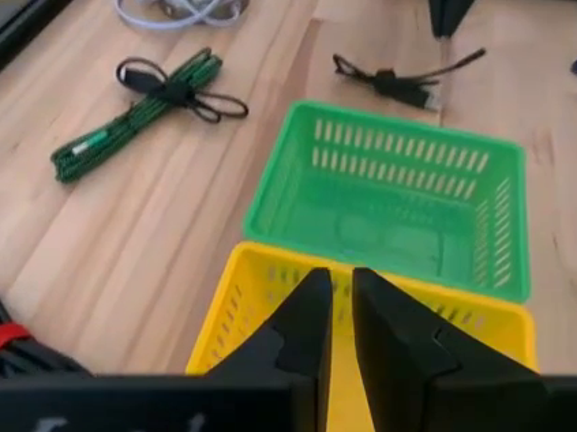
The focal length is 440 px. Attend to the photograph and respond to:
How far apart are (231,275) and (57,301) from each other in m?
0.127

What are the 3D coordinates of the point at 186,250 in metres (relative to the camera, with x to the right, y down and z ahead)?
(-0.068, 0.023, 0.295)

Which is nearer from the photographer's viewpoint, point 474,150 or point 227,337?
point 227,337

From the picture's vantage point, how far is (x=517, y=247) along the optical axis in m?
0.231

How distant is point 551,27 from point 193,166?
39.6 cm

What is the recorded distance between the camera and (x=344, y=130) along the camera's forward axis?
30.0 cm

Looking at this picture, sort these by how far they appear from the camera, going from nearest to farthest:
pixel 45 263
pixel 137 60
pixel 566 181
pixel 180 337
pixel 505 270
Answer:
pixel 505 270, pixel 180 337, pixel 45 263, pixel 566 181, pixel 137 60

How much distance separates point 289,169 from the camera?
296 millimetres

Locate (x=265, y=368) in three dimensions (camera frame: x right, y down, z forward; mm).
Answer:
(-3, 21, 60)

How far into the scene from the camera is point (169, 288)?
27.9 cm

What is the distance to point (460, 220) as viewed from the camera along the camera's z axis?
0.307 meters

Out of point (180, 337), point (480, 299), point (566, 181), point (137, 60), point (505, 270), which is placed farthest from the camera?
point (137, 60)

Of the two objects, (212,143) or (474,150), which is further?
(212,143)

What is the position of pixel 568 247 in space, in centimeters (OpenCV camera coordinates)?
(19.4, 2.2, 29.8)

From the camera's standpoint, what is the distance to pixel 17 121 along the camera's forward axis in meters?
0.361

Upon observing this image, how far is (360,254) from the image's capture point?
0.963 ft

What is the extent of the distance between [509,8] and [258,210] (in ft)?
1.314

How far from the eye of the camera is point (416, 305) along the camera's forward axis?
0.082 metres

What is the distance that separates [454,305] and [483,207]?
0.326ft

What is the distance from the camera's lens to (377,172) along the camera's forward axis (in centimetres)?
31.5

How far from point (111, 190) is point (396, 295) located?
0.923ft

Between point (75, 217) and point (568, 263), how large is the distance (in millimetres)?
338
